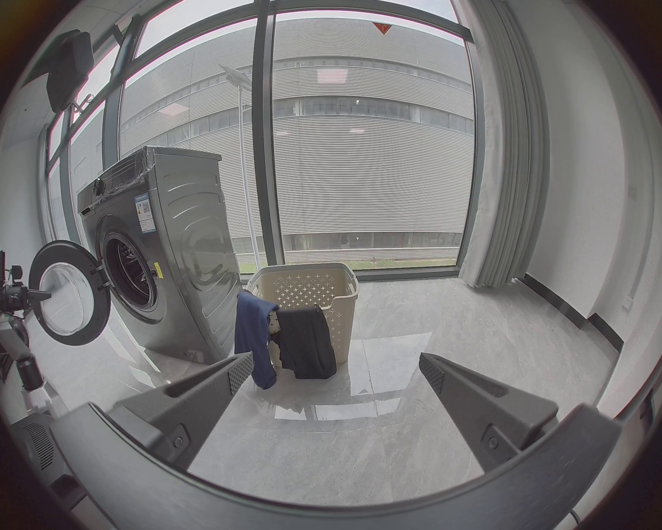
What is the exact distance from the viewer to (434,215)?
3.861 ft

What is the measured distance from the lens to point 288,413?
48.7 centimetres

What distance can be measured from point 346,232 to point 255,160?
720 millimetres

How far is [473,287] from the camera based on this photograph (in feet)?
3.678

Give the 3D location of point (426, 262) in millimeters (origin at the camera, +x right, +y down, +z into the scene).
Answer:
(764, -18, 1338)

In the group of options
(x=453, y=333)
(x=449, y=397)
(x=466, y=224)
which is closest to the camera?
(x=449, y=397)

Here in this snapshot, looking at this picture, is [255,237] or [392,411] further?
[255,237]

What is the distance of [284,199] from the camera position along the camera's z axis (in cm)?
109.1

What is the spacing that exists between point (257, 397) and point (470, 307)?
1.226 m

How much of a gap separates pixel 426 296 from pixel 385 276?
326mm

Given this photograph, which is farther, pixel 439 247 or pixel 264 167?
pixel 439 247

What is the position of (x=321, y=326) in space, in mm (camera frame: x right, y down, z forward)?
(-30, 186, 524)

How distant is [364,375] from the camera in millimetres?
622

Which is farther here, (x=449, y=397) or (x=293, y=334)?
(x=293, y=334)

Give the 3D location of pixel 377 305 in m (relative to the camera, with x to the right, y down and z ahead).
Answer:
(0.267, 0.240, 1.020)

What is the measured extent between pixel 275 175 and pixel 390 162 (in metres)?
0.731

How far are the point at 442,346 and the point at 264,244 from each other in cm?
110.8

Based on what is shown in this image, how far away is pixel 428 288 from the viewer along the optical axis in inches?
45.42

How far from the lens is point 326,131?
0.927 metres

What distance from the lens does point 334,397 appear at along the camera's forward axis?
54.5cm

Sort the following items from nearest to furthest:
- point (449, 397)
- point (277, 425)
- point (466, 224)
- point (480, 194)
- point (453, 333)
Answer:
point (449, 397), point (277, 425), point (453, 333), point (480, 194), point (466, 224)

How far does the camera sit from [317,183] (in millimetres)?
1062

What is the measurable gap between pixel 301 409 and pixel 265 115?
54.32 inches
